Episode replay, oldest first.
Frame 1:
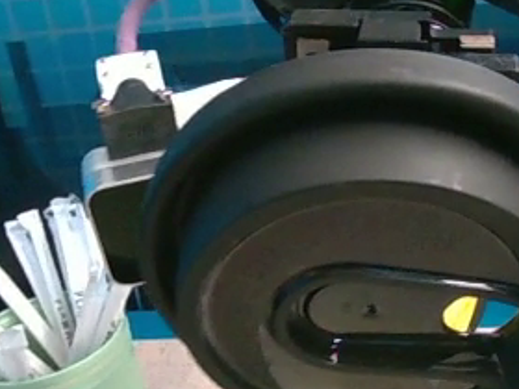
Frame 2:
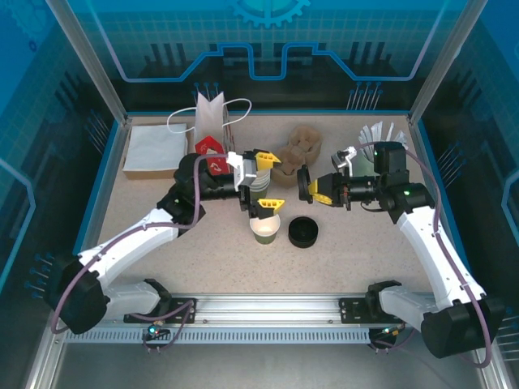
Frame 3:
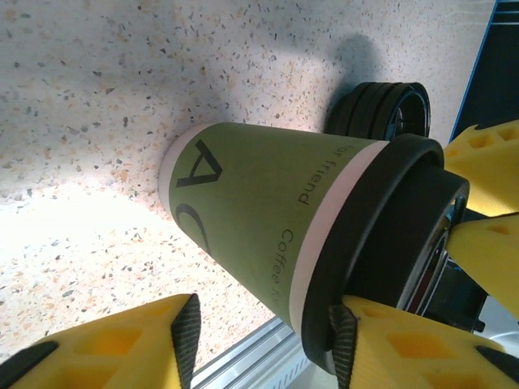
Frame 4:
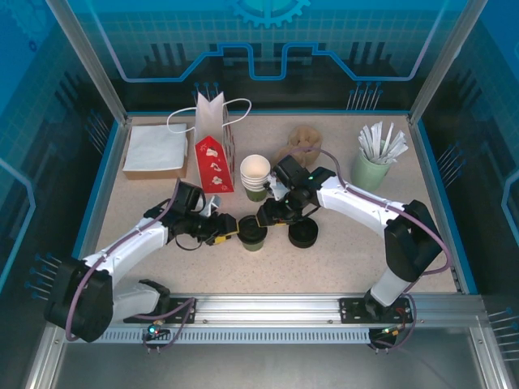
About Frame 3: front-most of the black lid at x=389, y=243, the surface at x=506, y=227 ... the black lid at x=389, y=243
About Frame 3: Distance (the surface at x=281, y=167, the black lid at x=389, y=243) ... 0.043 m
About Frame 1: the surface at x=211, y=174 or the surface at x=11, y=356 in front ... the surface at x=211, y=174
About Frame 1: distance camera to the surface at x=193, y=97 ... 0.233 m
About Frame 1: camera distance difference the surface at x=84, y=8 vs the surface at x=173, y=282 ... 0.555 m
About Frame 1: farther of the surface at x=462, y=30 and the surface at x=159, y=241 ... the surface at x=462, y=30
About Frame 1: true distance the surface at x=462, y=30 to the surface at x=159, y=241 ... 0.114 m
